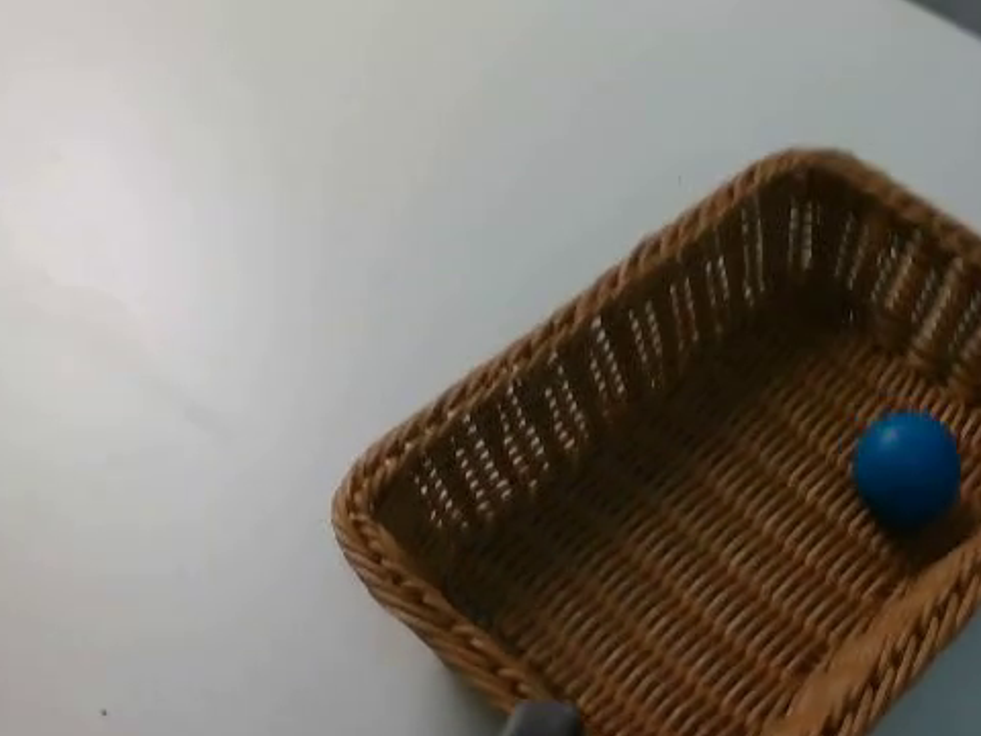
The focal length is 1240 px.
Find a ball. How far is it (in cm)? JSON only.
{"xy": [904, 467], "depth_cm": 48.8}
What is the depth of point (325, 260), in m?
0.588
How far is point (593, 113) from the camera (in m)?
0.657
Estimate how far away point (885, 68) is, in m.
0.692
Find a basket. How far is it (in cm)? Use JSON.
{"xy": [558, 332], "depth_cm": 49.7}
